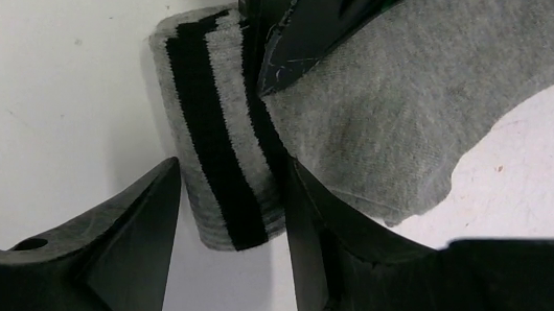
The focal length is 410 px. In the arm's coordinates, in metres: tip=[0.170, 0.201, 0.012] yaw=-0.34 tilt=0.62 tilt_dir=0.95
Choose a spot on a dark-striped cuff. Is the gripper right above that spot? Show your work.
Dark-striped cuff: pixel (228, 144)
Going straight down, the gripper lands at: (230, 167)
Gap right in the picture ≈ -0.002 m
Gap up in the picture ≈ 0.012 m
Picture right, in the arm's axes = (cos(yaw), sin(yaw)) = (cos(-0.34), sin(-0.34)) = (0.943, -0.333)
Picture up, in the arm's axes = (-sin(yaw), cos(yaw)) = (0.333, 0.943)
Move = gap right × picture right + gap up × picture up = -0.002 × (0.943, -0.333) + 0.012 × (0.333, 0.943) = (0.002, 0.012) m
New position = tip + move = (0.170, 0.201) + (0.002, 0.012) = (0.172, 0.213) m
Length of the move = √(0.002² + 0.012²) = 0.012 m
Lined up (within 0.02 m)? 0.012 < 0.02, so yes
